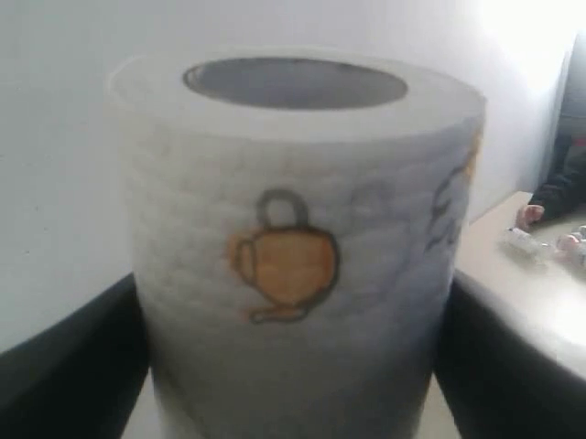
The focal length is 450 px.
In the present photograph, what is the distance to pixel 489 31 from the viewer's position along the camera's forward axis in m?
1.404

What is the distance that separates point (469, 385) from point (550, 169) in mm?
2702

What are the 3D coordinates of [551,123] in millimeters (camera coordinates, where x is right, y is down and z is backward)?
(1315, -380, -2301)

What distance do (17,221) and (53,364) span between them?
0.484 m

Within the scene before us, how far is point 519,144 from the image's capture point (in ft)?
6.383

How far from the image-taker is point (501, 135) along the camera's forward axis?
5.663 feet

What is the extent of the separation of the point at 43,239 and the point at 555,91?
7.840ft

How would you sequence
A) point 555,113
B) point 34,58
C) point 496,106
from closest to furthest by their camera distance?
point 34,58, point 496,106, point 555,113

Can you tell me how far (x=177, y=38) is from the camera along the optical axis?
58.3 cm

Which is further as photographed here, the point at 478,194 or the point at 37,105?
the point at 478,194

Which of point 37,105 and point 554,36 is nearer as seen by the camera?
point 37,105

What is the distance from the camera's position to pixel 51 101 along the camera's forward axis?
48.5 centimetres

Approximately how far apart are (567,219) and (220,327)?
1.946 meters

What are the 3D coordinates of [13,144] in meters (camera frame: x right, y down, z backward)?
(-0.284, -0.056, -0.466)

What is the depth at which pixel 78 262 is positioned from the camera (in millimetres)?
540

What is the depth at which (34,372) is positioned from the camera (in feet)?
0.223

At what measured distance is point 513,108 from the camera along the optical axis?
1.762 m
